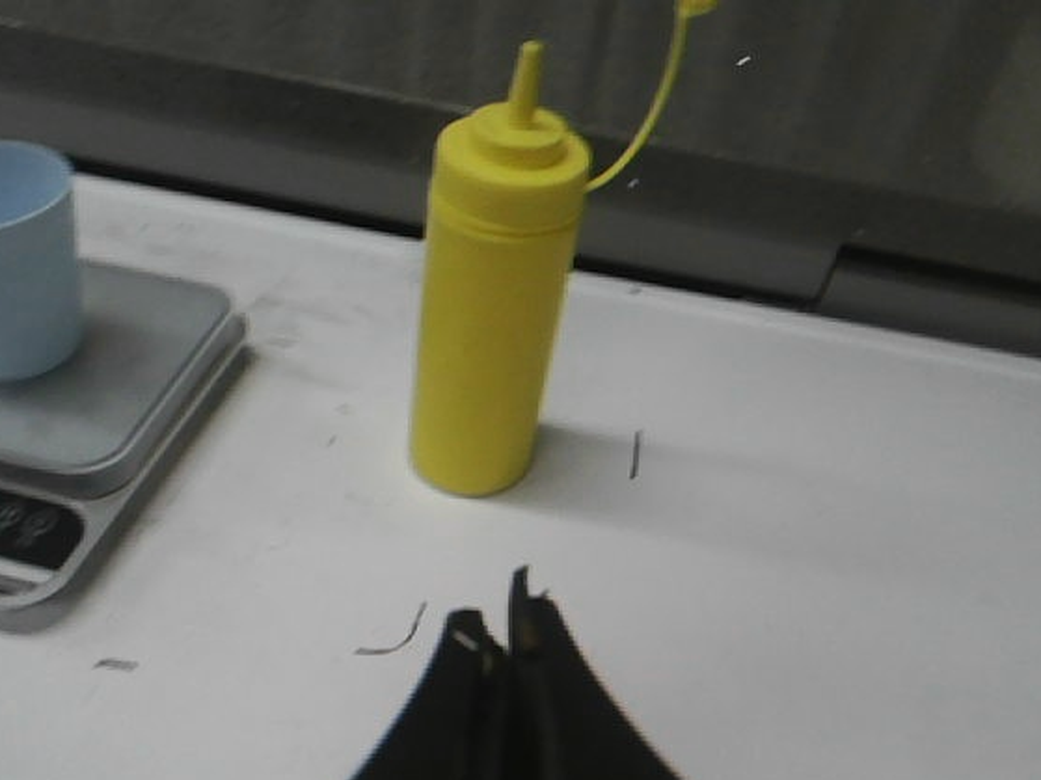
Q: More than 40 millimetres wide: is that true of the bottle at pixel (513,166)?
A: Yes
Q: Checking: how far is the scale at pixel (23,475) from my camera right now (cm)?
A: Maybe 38.9 centimetres.
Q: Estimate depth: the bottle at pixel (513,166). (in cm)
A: Approximately 32.7 centimetres.
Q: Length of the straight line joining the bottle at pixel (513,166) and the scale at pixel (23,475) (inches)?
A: My estimate is 9.5 inches.
